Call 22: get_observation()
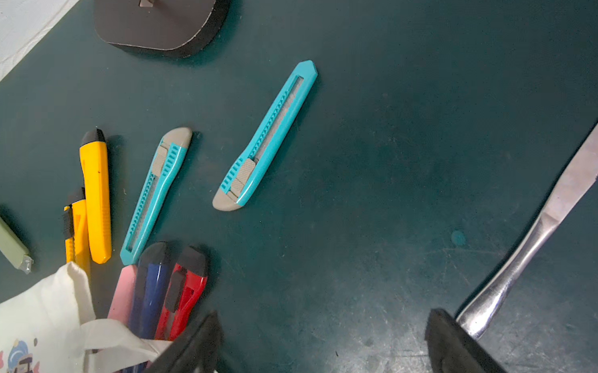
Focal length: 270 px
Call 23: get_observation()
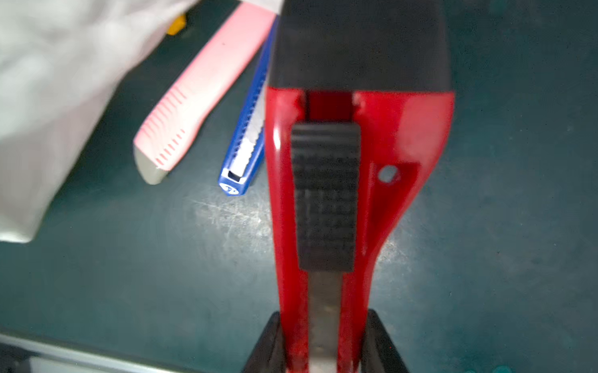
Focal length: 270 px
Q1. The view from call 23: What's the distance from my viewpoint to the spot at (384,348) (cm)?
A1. Around 7.3 centimetres.

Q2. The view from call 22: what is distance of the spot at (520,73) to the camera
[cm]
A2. Around 18.9 centimetres.

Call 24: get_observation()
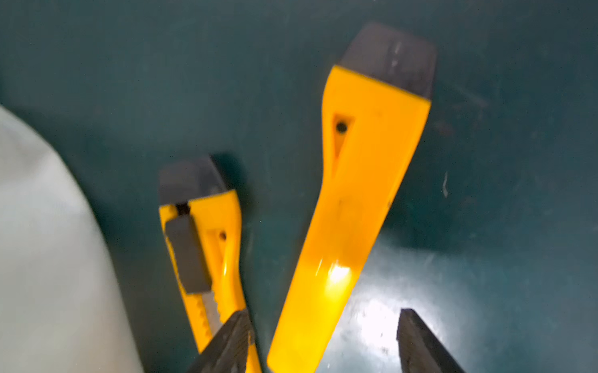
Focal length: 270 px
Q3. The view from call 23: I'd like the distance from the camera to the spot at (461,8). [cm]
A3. Around 16.9 centimetres.

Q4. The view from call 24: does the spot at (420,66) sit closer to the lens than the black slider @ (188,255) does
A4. Yes.

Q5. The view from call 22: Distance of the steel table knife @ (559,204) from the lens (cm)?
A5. Around 17.3 centimetres.

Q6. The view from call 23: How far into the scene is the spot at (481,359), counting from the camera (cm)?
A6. Around 23.2 centimetres.

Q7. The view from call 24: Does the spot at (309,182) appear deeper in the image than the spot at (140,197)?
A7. No.

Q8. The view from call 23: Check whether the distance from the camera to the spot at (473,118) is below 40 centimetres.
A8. Yes.

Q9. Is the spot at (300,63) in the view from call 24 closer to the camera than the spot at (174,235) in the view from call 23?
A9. Yes.

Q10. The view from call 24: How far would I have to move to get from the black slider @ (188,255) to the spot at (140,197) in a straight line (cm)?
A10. Around 4.9 centimetres.

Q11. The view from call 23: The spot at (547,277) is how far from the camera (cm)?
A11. Around 20.6 centimetres.

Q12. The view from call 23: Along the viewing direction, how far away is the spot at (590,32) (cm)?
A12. Around 16.1 centimetres.

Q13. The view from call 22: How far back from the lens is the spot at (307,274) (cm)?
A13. Around 24.1 centimetres.

